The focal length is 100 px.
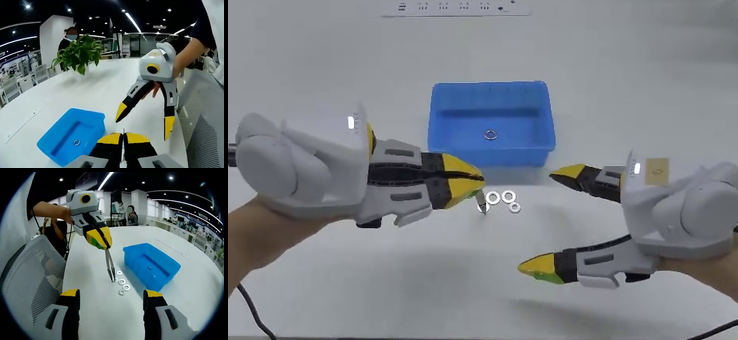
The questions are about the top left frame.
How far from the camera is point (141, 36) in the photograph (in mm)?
4945

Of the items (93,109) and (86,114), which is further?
(93,109)

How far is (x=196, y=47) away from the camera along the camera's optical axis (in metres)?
0.19

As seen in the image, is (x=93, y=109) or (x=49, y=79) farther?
(x=49, y=79)

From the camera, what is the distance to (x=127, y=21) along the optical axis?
4.21 metres

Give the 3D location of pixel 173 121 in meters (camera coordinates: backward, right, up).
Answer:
(-0.146, 0.116, -0.070)

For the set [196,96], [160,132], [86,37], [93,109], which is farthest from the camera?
[86,37]

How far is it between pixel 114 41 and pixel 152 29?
4.26 metres

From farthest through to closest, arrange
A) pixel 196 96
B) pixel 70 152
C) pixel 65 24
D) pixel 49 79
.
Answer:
pixel 65 24 > pixel 49 79 > pixel 196 96 > pixel 70 152

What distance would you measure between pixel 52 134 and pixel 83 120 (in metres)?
0.11

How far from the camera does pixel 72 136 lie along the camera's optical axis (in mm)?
227

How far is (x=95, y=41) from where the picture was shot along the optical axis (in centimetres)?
65.2

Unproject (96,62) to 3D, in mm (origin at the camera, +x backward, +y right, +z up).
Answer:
(-695, -116, 160)

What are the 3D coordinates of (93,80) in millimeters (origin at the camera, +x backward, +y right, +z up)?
(-681, -134, 25)

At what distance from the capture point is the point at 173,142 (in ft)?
0.54

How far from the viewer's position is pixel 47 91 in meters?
0.59

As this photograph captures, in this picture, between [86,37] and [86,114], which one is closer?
[86,114]

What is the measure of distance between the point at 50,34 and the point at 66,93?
10.269 ft

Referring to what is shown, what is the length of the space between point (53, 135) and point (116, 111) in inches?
8.68

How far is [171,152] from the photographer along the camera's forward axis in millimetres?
140

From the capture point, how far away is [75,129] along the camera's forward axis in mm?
253

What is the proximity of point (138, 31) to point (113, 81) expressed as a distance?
17.796 ft

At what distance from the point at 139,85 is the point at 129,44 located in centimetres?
562.6
